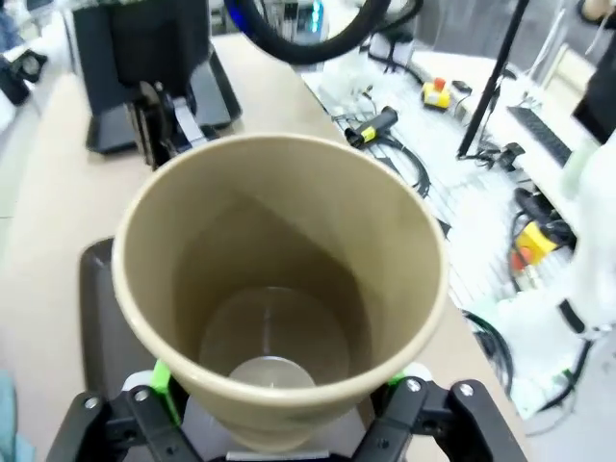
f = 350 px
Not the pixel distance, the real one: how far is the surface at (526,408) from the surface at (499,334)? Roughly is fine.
15 centimeters.
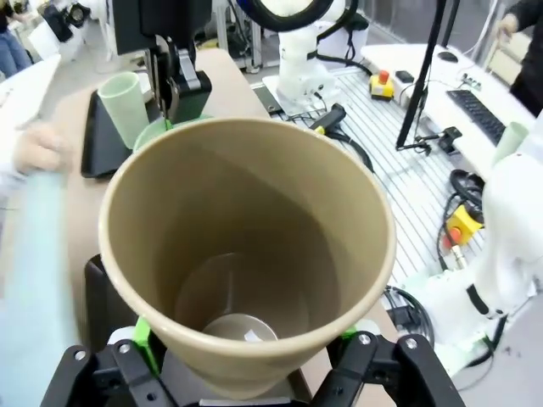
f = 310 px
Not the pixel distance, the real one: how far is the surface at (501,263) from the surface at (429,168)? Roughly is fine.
53 centimeters.
